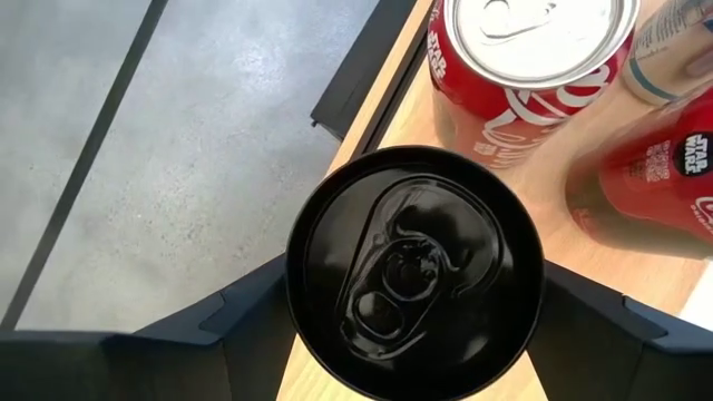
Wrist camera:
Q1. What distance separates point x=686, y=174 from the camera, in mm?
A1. Approximately 108 mm.

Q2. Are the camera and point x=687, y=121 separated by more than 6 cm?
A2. yes

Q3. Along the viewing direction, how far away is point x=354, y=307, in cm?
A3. 9.0 cm or so.

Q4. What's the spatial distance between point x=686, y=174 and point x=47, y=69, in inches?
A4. Roughly 75.4 in.

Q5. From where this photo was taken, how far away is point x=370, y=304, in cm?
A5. It's 8.9 cm away.

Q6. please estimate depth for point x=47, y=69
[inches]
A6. It's roughly 54.9 in from the lens.

